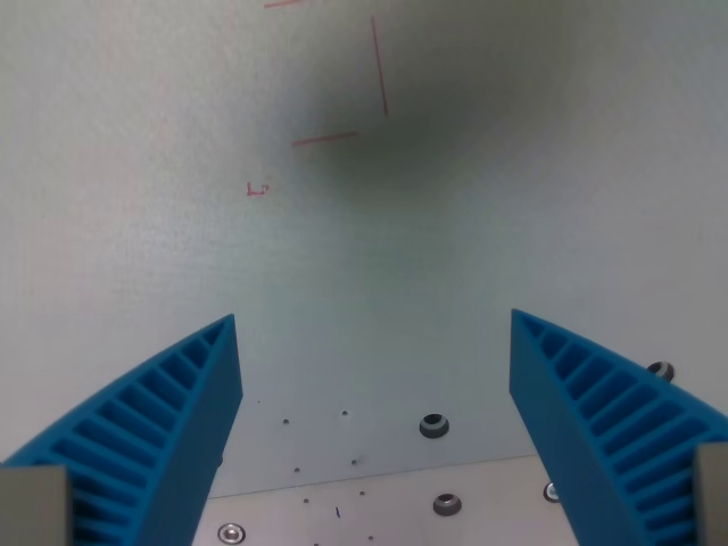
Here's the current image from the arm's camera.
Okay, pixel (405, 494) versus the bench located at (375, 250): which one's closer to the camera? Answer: The bench located at (375, 250)
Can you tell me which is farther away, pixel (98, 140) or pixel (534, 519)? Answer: Pixel (534, 519)
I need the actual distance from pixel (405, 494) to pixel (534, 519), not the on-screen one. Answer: Around 100 mm
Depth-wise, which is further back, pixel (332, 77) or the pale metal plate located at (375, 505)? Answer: The pale metal plate located at (375, 505)
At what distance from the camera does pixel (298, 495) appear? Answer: Around 509 mm
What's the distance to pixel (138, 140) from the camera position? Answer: Around 392 mm
